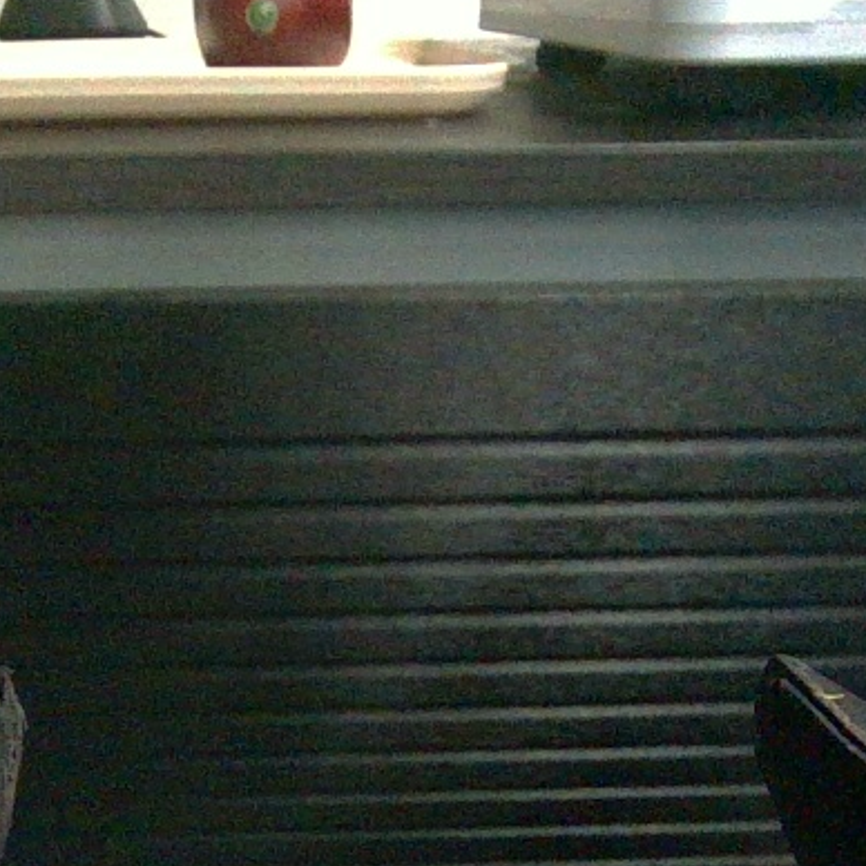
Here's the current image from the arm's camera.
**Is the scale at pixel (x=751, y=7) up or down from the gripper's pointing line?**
up

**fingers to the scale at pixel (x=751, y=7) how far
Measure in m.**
0.254 m

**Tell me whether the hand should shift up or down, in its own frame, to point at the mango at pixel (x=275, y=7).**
up

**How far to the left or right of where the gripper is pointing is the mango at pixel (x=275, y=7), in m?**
0.016 m to the left

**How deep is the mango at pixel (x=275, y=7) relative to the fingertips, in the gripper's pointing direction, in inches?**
13.7 in

